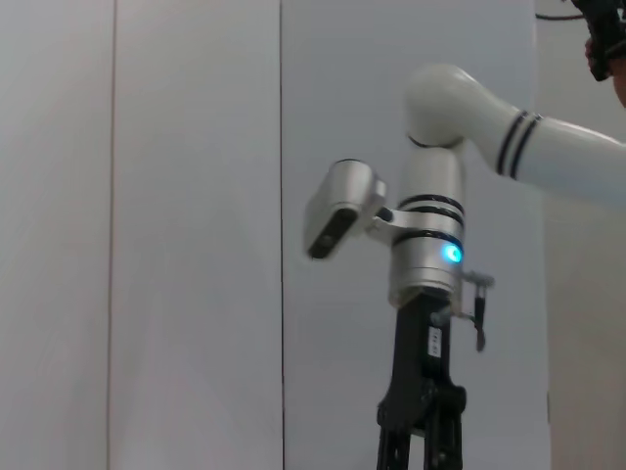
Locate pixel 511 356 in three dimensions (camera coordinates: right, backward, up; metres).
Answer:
(0.276, -0.811, -0.161)

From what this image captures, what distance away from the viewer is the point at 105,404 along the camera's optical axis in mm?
575

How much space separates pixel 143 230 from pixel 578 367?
1.418m

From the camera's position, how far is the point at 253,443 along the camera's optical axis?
83.0 cm

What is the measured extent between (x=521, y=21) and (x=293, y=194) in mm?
400

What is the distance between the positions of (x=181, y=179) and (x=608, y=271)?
1348mm

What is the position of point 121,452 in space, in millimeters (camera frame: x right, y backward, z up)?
(-183, -595, -213)

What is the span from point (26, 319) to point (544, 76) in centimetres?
166.9

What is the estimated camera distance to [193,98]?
70.8 centimetres

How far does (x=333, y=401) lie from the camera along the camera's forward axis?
88.7 cm

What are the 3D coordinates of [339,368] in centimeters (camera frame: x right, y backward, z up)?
(4.9, -88.5, -19.5)

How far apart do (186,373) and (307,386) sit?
261 millimetres

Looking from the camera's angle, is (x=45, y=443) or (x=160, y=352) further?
(x=160, y=352)

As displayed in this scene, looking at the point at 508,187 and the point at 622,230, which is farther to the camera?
the point at 622,230

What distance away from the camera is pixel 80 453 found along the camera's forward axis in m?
0.547

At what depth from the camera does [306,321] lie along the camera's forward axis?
90.4 centimetres

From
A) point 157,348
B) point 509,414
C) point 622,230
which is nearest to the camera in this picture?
point 157,348

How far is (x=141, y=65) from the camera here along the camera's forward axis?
2.057 feet

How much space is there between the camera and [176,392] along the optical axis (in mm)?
675

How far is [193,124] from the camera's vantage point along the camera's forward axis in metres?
0.708

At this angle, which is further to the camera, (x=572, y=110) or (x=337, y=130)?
(x=572, y=110)

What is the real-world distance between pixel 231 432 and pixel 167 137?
0.386m

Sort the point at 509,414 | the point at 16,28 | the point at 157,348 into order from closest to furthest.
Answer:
1. the point at 16,28
2. the point at 157,348
3. the point at 509,414
